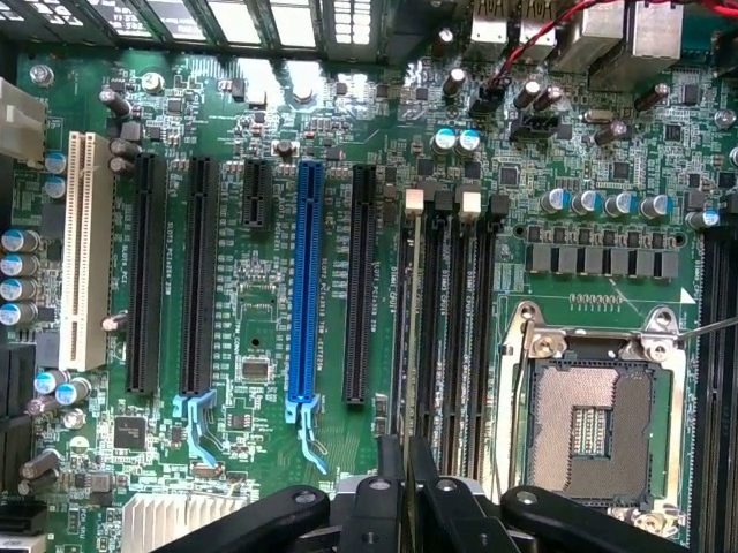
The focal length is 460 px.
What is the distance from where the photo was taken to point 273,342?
0.588 ft

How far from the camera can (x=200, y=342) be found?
0.172 m

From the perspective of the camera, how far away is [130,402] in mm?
177

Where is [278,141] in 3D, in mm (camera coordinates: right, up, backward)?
(-35, 56, -179)

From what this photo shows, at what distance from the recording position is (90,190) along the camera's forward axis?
0.528 ft

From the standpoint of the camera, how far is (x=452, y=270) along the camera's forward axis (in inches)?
7.07

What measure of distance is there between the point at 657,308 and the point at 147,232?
204 millimetres

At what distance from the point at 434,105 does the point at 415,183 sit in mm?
32

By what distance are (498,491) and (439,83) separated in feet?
0.542

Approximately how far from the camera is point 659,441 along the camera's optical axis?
184mm

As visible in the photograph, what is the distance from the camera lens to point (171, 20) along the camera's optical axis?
0.157 m

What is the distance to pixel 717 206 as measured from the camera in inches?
7.26

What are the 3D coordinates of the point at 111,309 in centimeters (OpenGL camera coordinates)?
(-10.1, -1.1, -17.7)

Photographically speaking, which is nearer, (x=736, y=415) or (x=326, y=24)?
(x=326, y=24)

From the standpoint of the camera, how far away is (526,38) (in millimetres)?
166

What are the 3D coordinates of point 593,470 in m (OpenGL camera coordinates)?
(0.091, -0.076, -0.182)

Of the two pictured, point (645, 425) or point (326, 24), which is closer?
point (326, 24)

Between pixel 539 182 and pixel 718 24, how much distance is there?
3.48 inches

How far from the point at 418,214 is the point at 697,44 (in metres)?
0.130
